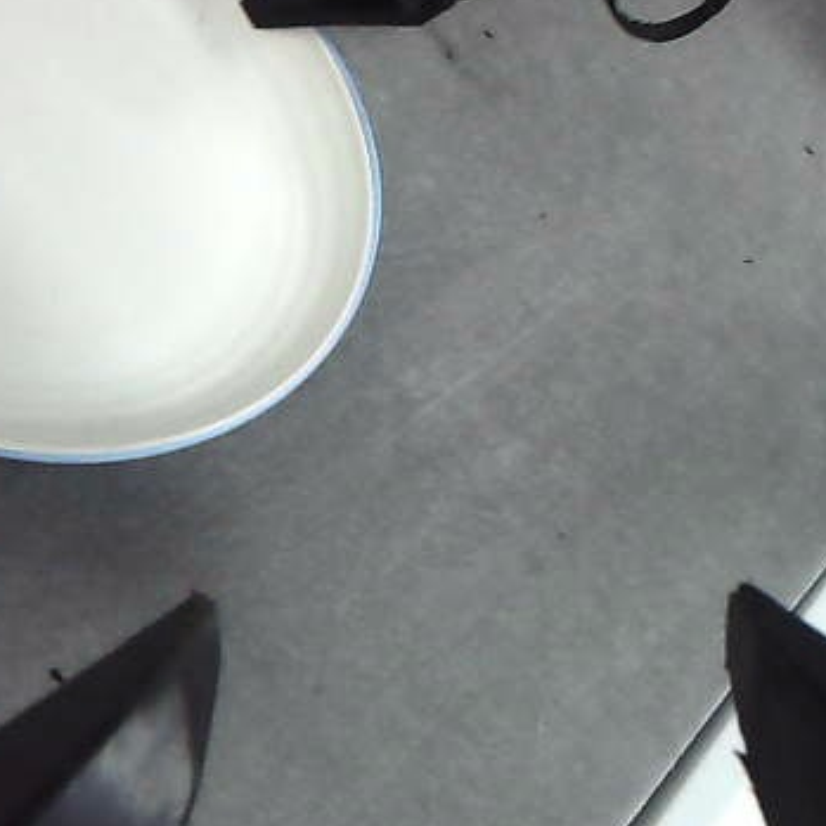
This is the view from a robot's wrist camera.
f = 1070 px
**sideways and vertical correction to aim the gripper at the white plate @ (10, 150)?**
5.5 inches left and 0.7 inches up, then it's aligned.

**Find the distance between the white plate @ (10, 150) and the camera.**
Around 12.7 inches.

